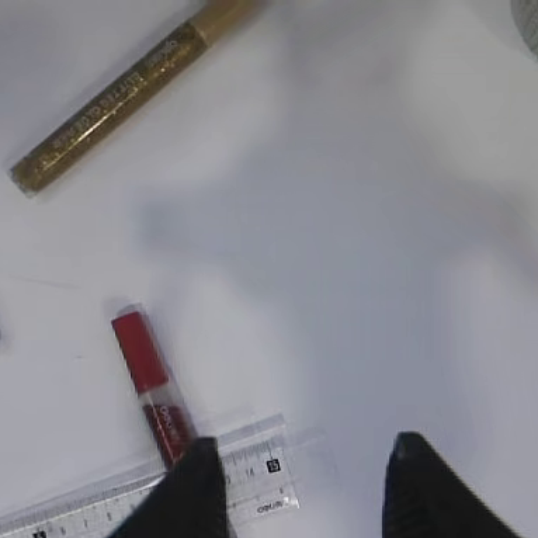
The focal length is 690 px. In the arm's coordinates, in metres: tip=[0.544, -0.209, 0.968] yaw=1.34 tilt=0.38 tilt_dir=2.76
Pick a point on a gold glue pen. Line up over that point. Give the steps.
Gold glue pen: pixel (201, 31)
Going straight down, the gripper lands at: (269, 349)
Offset right in the image ≈ -0.027 m
Offset up in the image ≈ 0.134 m
Image right, in the arm's axes = (cos(yaw), sin(yaw)) = (cos(1.34), sin(1.34)) = (0.229, 0.973)
Image up, in the arm's axes = (-sin(yaw), cos(yaw)) = (-0.973, 0.229)
Move = offset right × image right + offset up × image up = -0.027 × (0.229, 0.973) + 0.134 × (-0.973, 0.229) = (-0.137, 0.004) m
New position = tip + move = (0.544, -0.209) + (-0.137, 0.004) = (0.407, -0.205) m
Length of the move = √((-0.137)² + 0.004²) = 0.137 m
Already lined up (within 0.02 m)? 0.137 ≥ 0.02, so no
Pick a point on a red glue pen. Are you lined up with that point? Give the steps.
Red glue pen: pixel (160, 396)
Going straight down, the gripper lands at: (269, 349)
Offset right in the image ≈ -0.045 m
Offset up in the image ≈ -0.018 m
Image right, in the arm's axes = (cos(yaw), sin(yaw)) = (cos(1.34), sin(1.34)) = (0.229, 0.973)
Image up, in the arm's axes = (-sin(yaw), cos(yaw)) = (-0.973, 0.229)
Move = offset right × image right + offset up × image up = -0.045 × (0.229, 0.973) + (-0.018) × (-0.973, 0.229) = (0.007, -0.048) m
New position = tip + move = (0.544, -0.209) + (0.007, -0.048) = (0.551, -0.257) m
Length of the move = √(0.007² + (-0.048)²) = 0.049 m
Lined up (within 0.02 m)? 0.049 ≥ 0.02, so no
